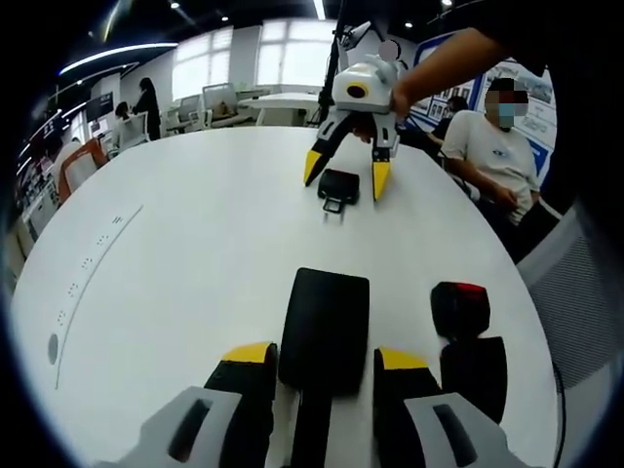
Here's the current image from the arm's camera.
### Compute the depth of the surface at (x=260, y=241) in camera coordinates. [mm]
192 mm

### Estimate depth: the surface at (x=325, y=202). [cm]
24.0 cm

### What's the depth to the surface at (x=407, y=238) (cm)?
22.0 cm

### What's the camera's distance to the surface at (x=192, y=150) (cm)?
37.2 cm

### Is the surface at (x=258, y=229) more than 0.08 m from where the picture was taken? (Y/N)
Y

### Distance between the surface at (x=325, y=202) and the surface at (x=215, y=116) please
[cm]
267.5 cm

